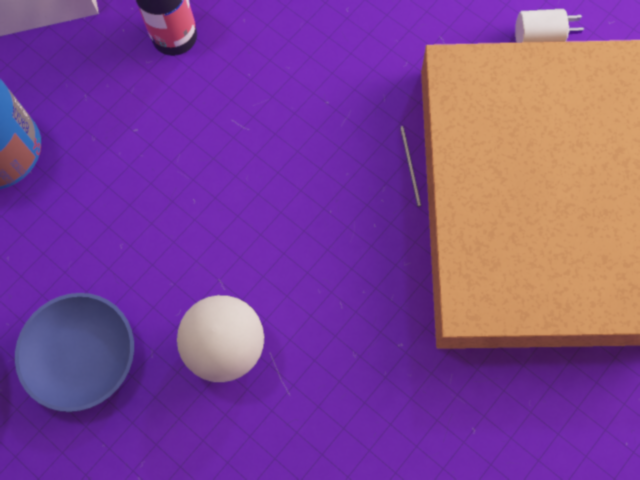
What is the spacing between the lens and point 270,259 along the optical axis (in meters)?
0.706

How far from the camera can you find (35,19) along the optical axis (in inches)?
30.34

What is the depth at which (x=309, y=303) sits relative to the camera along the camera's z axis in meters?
0.694

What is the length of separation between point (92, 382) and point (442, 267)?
0.963 feet

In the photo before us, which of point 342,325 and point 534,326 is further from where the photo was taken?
point 342,325

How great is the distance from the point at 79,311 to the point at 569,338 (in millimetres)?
391

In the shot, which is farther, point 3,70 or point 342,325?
point 3,70

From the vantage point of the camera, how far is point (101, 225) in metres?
0.720

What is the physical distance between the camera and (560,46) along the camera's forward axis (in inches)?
27.99

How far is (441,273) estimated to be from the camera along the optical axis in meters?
0.651

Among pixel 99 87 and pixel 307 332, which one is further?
pixel 99 87

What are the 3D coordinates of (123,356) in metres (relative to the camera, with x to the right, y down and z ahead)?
(-0.158, 0.093, 0.673)

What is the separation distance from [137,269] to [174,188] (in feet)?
0.256

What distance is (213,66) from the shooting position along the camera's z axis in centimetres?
76.5

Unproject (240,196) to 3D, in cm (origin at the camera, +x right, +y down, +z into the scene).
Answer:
(-6.9, -3.8, 72.5)

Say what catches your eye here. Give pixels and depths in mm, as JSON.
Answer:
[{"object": "bowl", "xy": [74, 352], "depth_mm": 682}]

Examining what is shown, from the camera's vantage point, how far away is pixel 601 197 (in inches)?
26.29

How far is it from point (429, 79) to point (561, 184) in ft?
0.458
